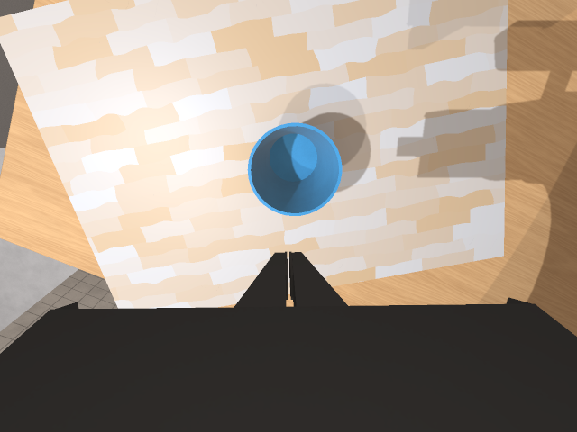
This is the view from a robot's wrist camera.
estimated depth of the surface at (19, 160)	38.9 centimeters
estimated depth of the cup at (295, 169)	39.0 centimeters
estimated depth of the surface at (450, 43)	35.0 centimeters
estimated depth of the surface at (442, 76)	36.0 centimeters
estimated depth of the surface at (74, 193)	40.3 centimeters
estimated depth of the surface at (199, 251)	43.0 centimeters
